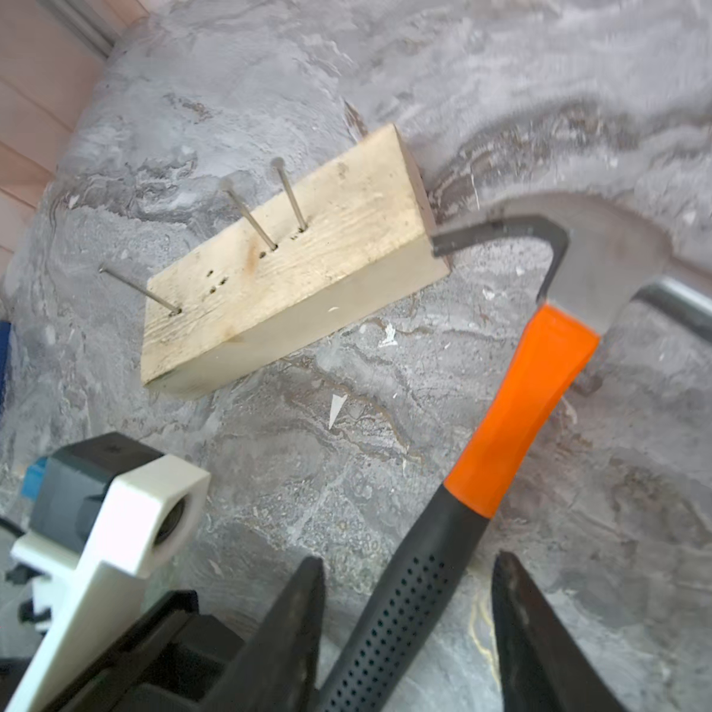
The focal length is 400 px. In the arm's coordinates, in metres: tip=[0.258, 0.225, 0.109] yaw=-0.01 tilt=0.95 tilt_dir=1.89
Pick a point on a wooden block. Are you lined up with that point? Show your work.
Wooden block: pixel (296, 259)
Spot straight below the gripper: (477, 565)
Error right in the image ≈ -0.098 m
Error up in the image ≈ 0.147 m
Image right, in the arm's axes = (cos(yaw), sin(yaw)) = (cos(-0.01), sin(-0.01)) = (1.000, -0.010)
Image up, in the arm's axes = (-sin(yaw), cos(yaw)) = (0.010, 1.000)
Move = error right × image right + error up × image up = -0.098 × (1.000, -0.010) + 0.147 × (0.010, 1.000) = (-0.097, 0.148) m
Goal = tip + move = (0.258, 0.225) + (-0.097, 0.148) = (0.161, 0.373) m
Length of the move = √((-0.097)² + 0.148²) = 0.177 m
Lined up (within 0.02 m)? 0.177 ≥ 0.02, so no
